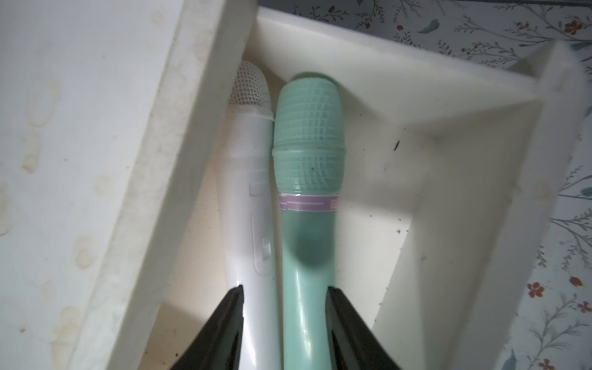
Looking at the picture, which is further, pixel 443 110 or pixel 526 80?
pixel 443 110

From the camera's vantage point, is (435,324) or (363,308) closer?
(435,324)

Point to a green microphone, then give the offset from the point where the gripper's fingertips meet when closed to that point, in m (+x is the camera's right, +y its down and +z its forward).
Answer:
(307,144), offset (0.010, -0.069, 0.016)

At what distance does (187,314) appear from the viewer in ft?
0.542

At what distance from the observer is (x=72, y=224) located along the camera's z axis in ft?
0.318

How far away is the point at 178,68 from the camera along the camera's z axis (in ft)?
0.255

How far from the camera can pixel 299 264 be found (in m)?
0.118

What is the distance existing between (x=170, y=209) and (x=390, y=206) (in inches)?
5.22

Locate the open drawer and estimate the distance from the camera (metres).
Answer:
(367, 67), 0.100 metres

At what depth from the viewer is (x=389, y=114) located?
131 millimetres

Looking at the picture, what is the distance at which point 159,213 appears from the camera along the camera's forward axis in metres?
0.079

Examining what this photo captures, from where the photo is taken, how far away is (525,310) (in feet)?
0.813

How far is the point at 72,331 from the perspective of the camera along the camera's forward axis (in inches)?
3.72

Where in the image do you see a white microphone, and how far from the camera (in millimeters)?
[249,191], 123 millimeters

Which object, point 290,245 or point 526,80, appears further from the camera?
point 290,245

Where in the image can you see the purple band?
(308,203)

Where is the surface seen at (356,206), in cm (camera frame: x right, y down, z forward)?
(4.9, 1.6, 14.7)

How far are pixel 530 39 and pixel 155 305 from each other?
1.499ft

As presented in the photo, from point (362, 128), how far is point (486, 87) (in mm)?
69

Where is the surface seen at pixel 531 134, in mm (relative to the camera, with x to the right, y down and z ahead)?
(89, -16, 75)

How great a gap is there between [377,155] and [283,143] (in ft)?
0.234
